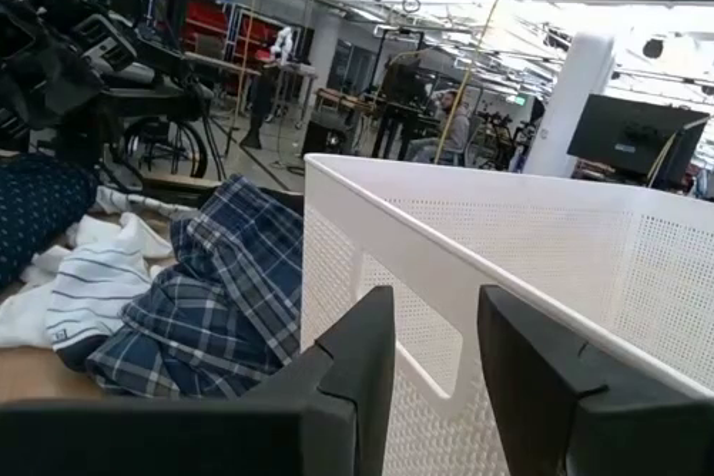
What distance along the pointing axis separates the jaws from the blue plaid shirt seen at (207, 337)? 18.7 cm
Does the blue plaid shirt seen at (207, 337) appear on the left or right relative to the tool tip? Left
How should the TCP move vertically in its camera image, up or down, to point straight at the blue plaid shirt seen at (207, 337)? Down
